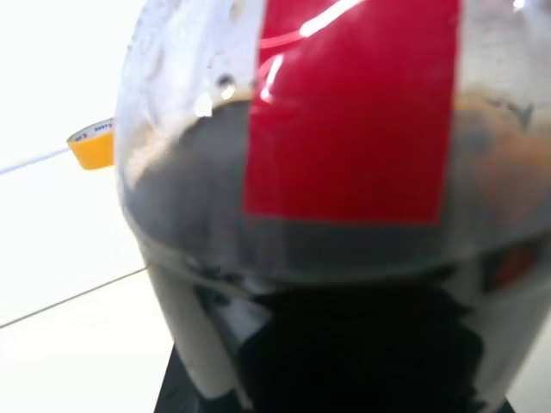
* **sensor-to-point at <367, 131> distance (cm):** 14
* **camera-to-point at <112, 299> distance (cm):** 22
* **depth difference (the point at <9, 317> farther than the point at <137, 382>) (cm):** 6
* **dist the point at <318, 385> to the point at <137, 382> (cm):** 13
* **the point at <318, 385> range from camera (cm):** 8
